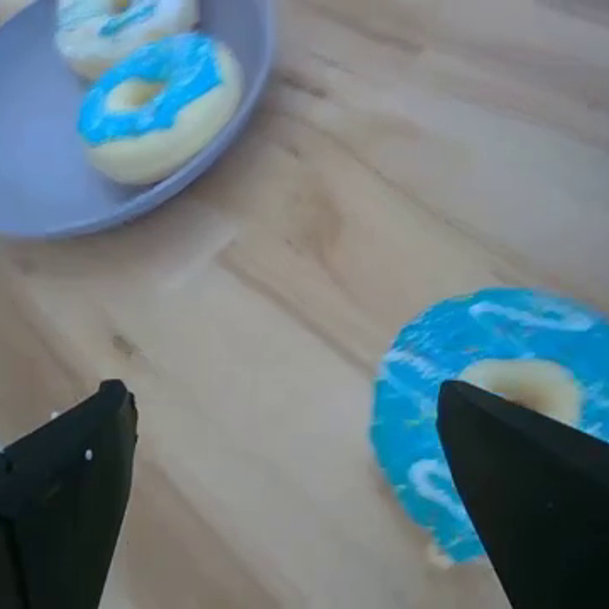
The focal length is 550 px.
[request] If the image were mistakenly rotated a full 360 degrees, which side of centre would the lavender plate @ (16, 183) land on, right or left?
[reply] left
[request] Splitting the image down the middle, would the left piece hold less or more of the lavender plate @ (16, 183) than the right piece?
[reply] more
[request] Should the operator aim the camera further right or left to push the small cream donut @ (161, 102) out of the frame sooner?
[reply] right
